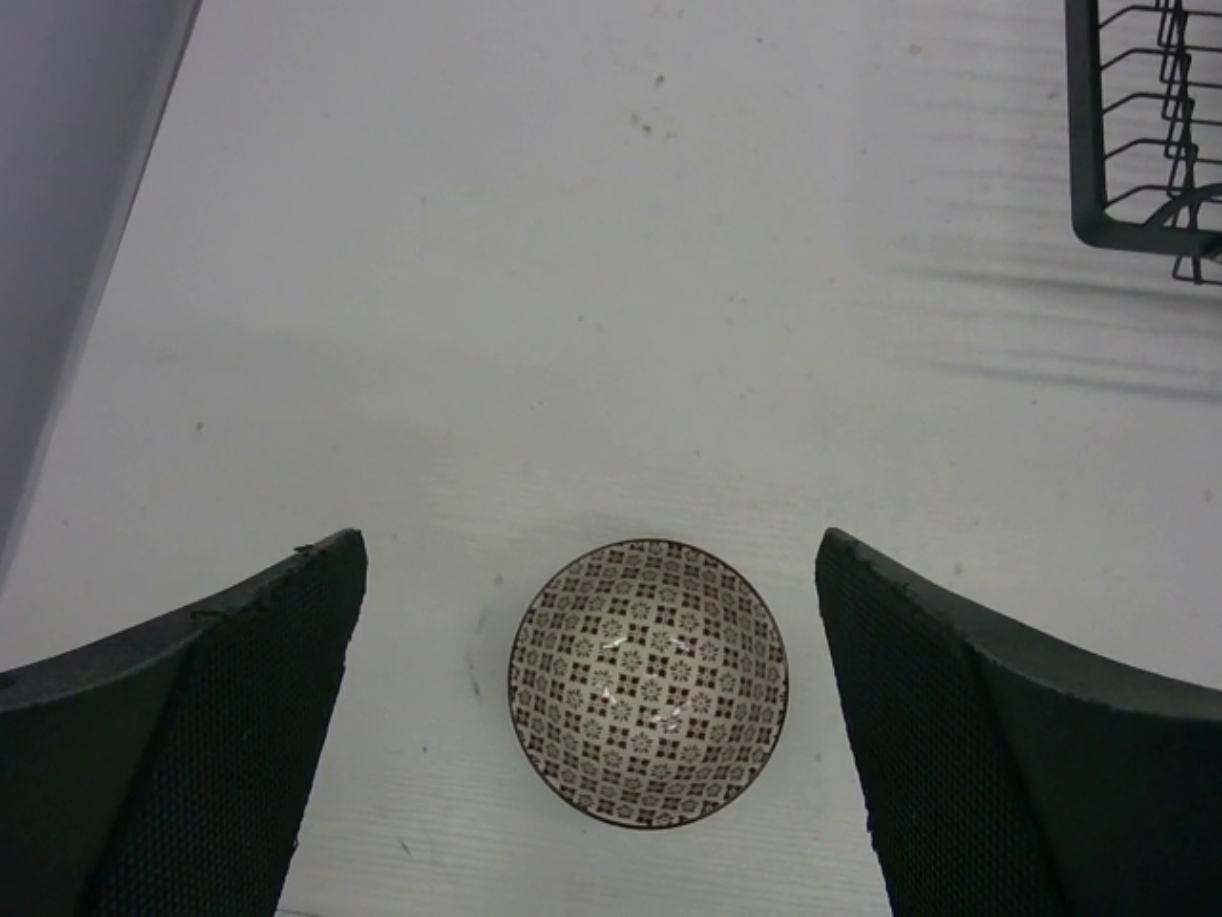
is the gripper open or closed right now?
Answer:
The gripper is open.
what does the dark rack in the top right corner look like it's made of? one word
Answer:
Metal
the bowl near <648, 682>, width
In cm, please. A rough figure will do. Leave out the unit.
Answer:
12
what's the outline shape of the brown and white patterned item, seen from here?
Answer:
It has a round outline.
